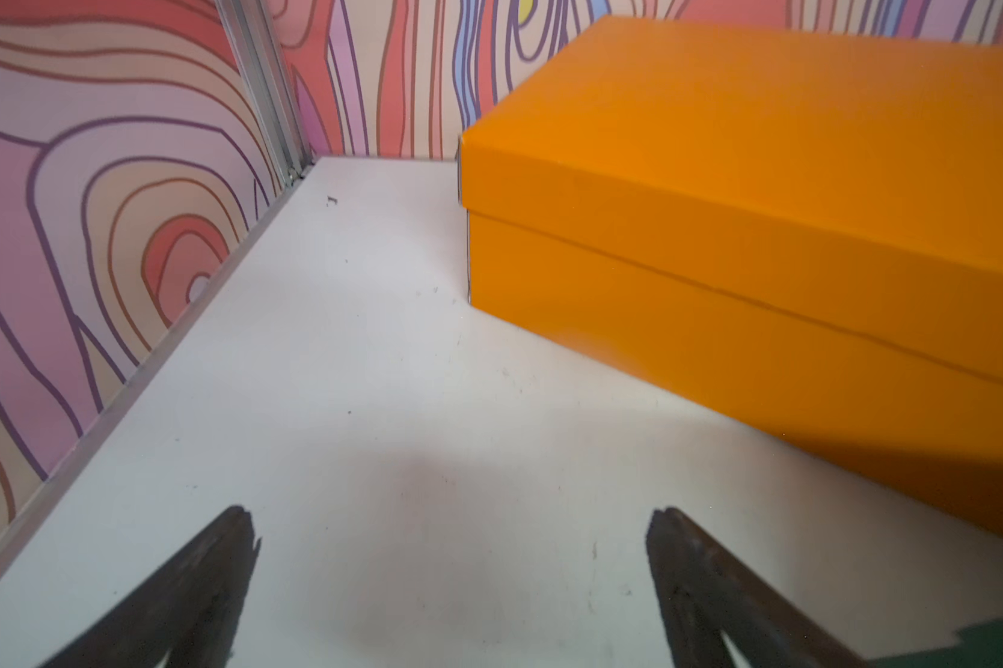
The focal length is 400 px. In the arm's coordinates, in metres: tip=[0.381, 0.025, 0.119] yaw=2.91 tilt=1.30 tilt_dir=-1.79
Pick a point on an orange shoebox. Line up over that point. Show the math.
Orange shoebox: at (742, 203)
Spot straight below the gripper: (453, 634)
Error right in the picture ≈ 0.119 m
Error up in the picture ≈ 0.107 m
Picture right, in the arm's axes = (cos(yaw), sin(yaw)) = (cos(2.91), sin(2.91)) = (-0.973, 0.230)
Picture up, in the arm's axes = (-sin(yaw), cos(yaw)) = (-0.230, -0.973)
Move = error right × picture right + error up × picture up = 0.119 × (-0.973, 0.230) + 0.107 × (-0.230, -0.973) = (-0.140, -0.077) m
Goal = tip + move = (0.381, 0.025) + (-0.140, -0.077) = (0.241, -0.052) m
Length of the move = √((-0.140)² + (-0.077)²) = 0.160 m
Lined up already (within 0.02 m)? 0.160 ≥ 0.02, so no
